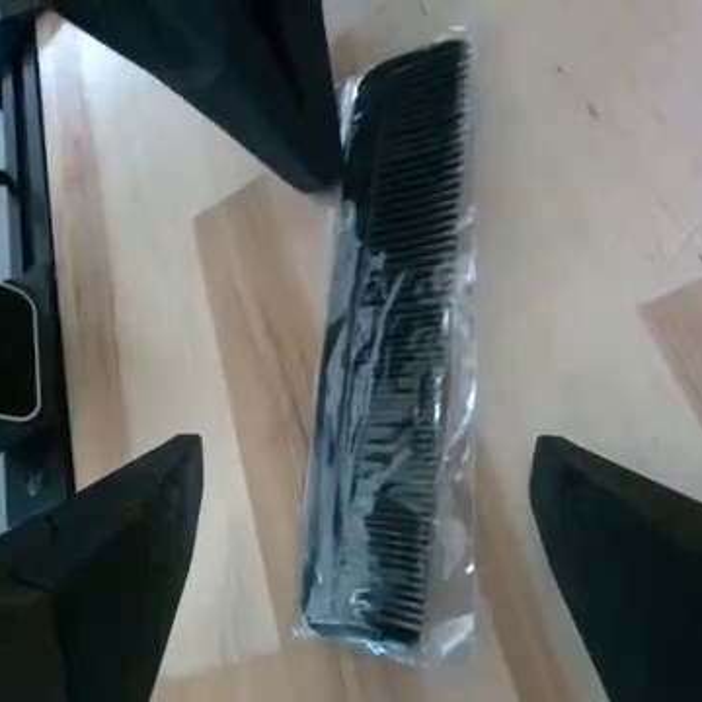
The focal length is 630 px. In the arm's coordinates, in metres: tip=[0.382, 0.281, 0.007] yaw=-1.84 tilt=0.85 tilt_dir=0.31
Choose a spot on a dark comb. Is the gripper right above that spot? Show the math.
Dark comb: pixel (379, 441)
Spot straight below the gripper: (409, 471)
Gap right in the picture ≈ -0.006 m
Gap up in the picture ≈ 0.007 m
Picture right, in the arm's axes = (cos(yaw), sin(yaw)) = (cos(-1.84), sin(-1.84)) = (-0.266, -0.964)
Picture up, in the arm's axes = (-sin(yaw), cos(yaw)) = (0.964, -0.266)
Move = gap right × picture right + gap up × picture up = -0.006 × (-0.266, -0.964) + 0.007 × (0.964, -0.266) = (0.008, 0.004) m
Target = tip + move = (0.382, 0.281) + (0.008, 0.004) = (0.390, 0.285) m
Distance to move = √(0.008² + 0.004²) = 0.009 m
Lined up (within 0.02 m)? 0.009 < 0.02, so yes
